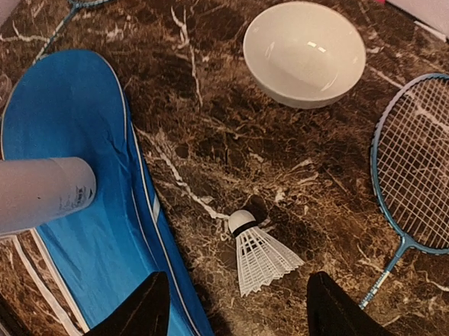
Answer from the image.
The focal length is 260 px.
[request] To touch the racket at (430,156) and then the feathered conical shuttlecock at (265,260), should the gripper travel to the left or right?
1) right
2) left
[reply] 2
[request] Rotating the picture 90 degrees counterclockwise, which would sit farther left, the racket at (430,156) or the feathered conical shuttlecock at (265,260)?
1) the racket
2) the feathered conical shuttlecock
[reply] 1
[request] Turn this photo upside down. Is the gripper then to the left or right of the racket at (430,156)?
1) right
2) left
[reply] 1
